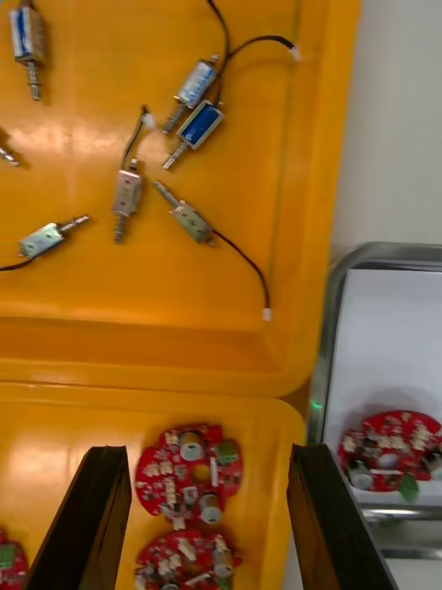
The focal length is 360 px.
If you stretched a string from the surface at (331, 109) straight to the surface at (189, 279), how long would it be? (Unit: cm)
They're about 14.7 cm apart.

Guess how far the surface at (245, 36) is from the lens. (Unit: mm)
The depth is 241 mm.

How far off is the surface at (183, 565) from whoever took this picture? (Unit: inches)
Approximately 12.3 in.

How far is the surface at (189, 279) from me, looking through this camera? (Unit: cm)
The depth is 27.5 cm.

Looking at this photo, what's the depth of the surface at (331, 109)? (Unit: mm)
Roughly 190 mm from the viewpoint.

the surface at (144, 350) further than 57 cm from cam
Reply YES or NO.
NO

